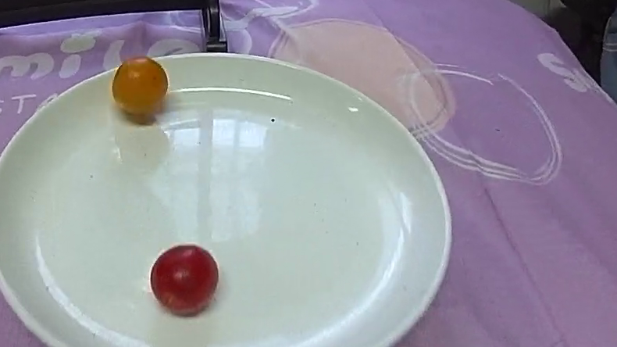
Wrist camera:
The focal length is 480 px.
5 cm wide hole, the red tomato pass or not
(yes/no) yes
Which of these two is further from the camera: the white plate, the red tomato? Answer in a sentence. The white plate is more distant.
